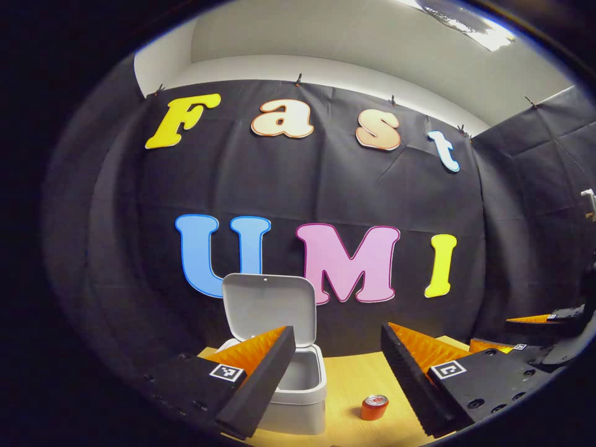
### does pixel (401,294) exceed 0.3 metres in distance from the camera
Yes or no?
yes

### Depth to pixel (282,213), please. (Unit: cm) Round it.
63 centimetres

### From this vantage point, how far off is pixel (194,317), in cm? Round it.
61 centimetres

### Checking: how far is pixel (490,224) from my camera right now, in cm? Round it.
62 centimetres

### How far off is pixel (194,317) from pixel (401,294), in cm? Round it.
81 centimetres

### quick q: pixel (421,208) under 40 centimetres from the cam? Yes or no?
no

